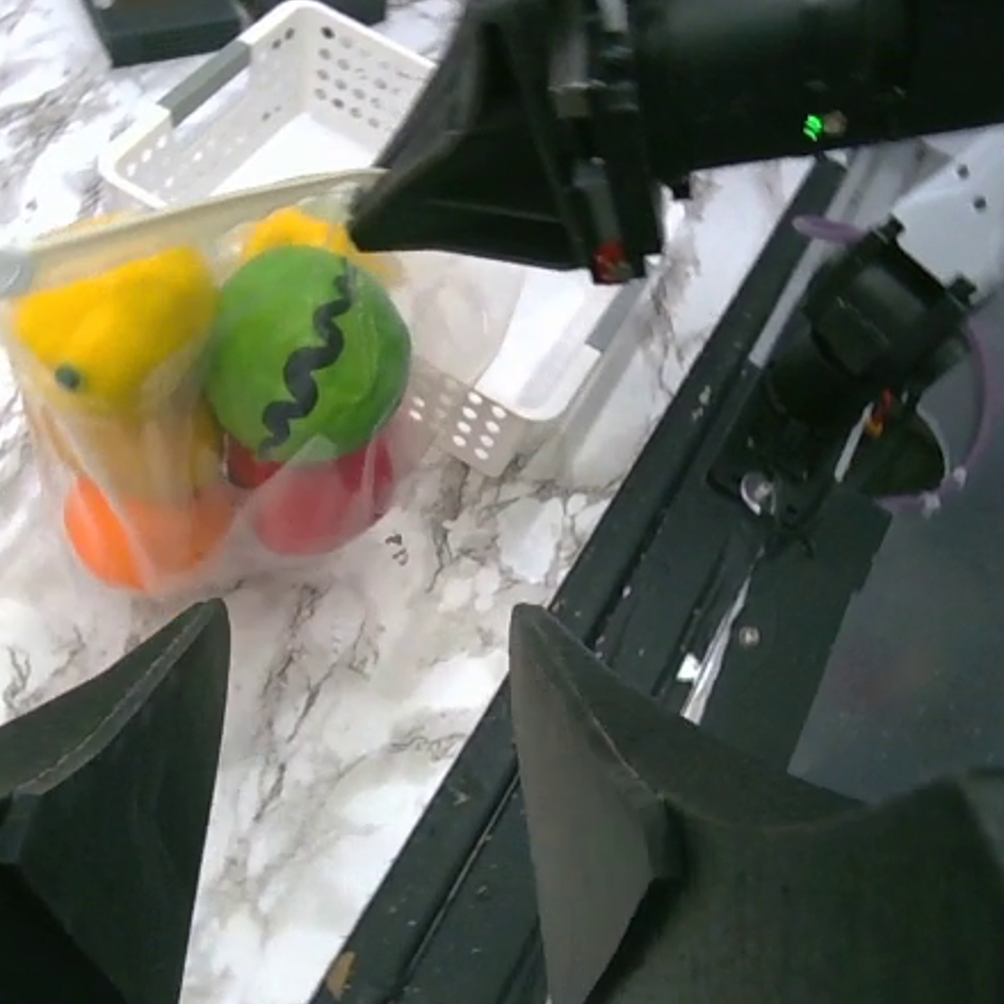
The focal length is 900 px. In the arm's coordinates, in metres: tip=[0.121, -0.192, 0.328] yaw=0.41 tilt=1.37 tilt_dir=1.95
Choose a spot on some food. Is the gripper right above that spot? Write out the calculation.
Food: pixel (288, 361)
Where the gripper would land: (298, 864)
Error right in the picture ≈ -0.019 m
Error up in the picture ≈ 0.135 m
Picture right, in the arm's axes = (cos(yaw), sin(yaw)) = (cos(0.41), sin(0.41)) = (0.917, 0.399)
Picture up, in the arm's axes = (-sin(yaw), cos(yaw)) = (-0.399, 0.917)
Move = error right × picture right + error up × picture up = -0.019 × (0.917, 0.399) + 0.135 × (-0.399, 0.917) = (-0.071, 0.116) m
Goal = tip + move = (0.121, -0.192) + (-0.071, 0.116) = (0.050, -0.076) m
Distance to move = √((-0.071)² + 0.116²) = 0.136 m
Lined up (within 0.02 m)? 0.136 ≥ 0.02, so no
